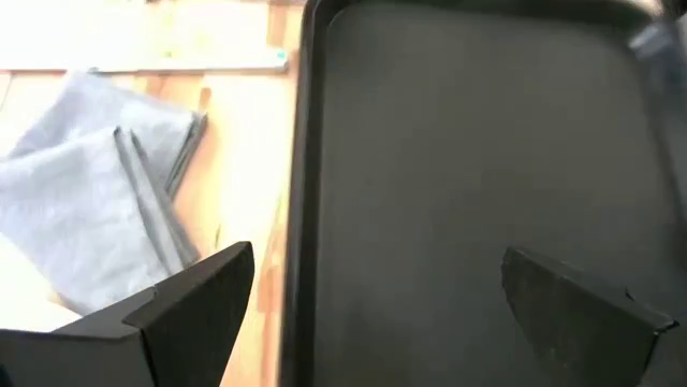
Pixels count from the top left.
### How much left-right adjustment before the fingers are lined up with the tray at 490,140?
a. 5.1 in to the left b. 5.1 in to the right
b. 5.1 in to the right

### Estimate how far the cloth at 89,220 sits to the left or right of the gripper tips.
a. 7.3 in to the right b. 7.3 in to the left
b. 7.3 in to the left

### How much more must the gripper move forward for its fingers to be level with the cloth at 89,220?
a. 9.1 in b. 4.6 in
b. 4.6 in

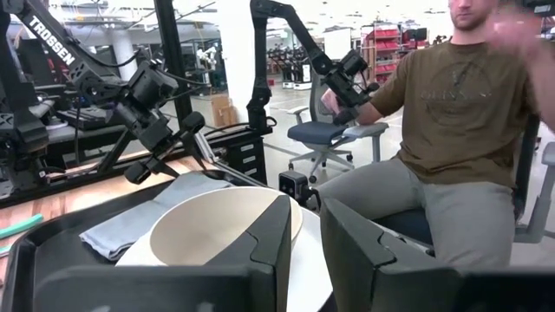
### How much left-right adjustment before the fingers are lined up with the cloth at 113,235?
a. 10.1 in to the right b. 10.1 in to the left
b. 10.1 in to the left

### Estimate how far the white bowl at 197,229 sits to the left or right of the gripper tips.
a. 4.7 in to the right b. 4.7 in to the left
b. 4.7 in to the left

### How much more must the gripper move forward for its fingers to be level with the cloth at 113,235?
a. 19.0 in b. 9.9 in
b. 9.9 in

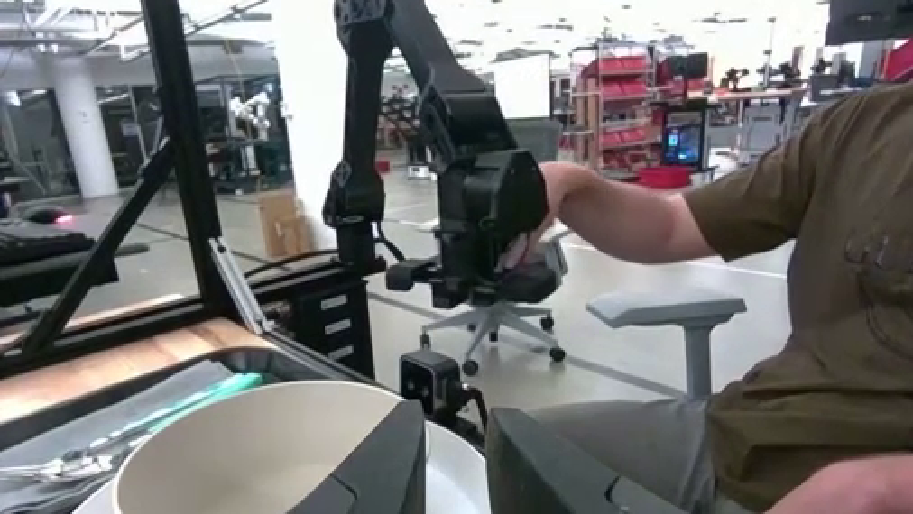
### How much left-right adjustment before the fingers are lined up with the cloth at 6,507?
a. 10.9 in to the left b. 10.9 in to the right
a. 10.9 in to the left

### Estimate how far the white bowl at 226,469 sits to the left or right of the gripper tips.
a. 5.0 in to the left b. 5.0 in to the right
a. 5.0 in to the left

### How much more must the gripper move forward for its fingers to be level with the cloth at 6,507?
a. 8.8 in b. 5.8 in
a. 8.8 in

